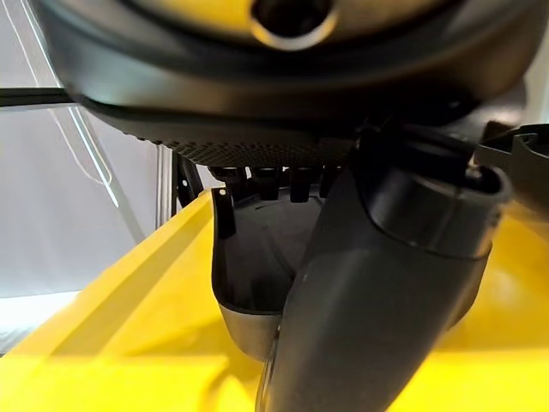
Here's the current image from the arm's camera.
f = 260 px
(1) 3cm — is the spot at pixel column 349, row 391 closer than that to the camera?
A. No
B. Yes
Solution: A
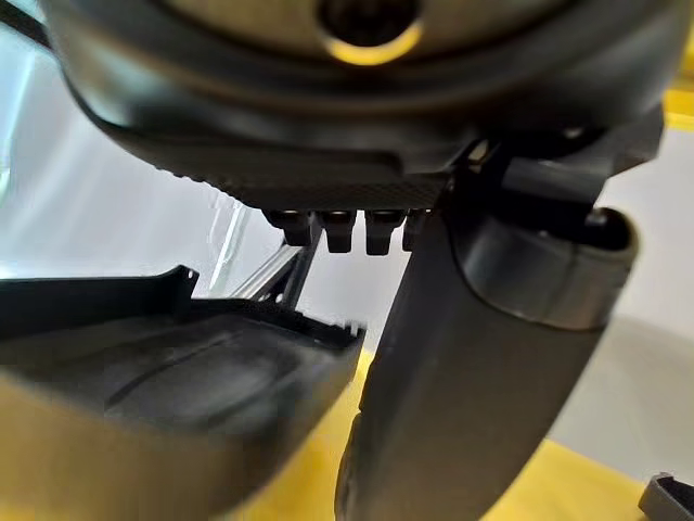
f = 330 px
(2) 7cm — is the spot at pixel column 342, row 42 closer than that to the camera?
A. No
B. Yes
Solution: B
